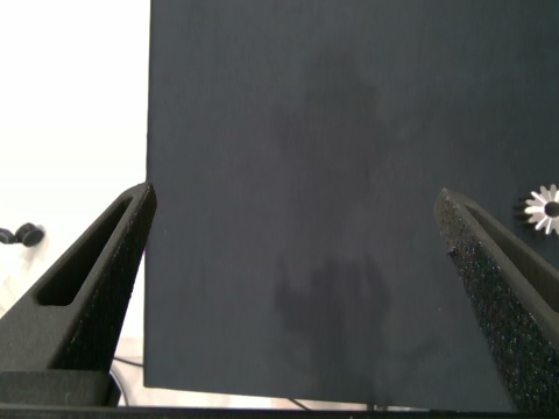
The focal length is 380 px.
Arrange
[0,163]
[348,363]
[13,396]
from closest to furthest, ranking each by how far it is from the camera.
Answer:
[13,396] → [348,363] → [0,163]

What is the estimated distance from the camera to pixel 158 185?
0.489m

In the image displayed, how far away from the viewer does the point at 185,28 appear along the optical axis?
50.2cm

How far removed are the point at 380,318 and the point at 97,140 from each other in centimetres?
127.5

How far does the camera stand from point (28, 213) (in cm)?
139.0

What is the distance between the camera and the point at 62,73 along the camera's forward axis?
1.413 m

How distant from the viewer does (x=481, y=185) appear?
42.7 centimetres

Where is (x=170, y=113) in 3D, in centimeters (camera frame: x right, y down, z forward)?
(-14.5, -12.7, 49.5)

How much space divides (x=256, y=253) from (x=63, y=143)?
4.106 feet

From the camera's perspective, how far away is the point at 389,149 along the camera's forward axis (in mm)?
447

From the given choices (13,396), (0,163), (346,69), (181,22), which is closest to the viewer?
(13,396)

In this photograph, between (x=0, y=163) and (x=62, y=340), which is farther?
(x=0, y=163)

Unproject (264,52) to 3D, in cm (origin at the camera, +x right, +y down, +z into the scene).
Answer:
(-1.9, -20.0, 48.1)

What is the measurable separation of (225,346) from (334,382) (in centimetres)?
13.5

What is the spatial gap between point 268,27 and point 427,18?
0.193 meters

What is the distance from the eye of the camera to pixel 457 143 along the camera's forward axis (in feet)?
1.428

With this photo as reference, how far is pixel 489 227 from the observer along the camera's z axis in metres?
0.108

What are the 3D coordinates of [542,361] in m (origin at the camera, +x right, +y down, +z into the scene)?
(0.053, 0.031, 0.078)

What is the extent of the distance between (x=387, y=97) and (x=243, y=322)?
1.051 feet

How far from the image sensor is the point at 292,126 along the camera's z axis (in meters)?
0.468

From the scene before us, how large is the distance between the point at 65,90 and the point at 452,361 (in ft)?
5.063

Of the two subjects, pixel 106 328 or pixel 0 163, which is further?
pixel 0 163
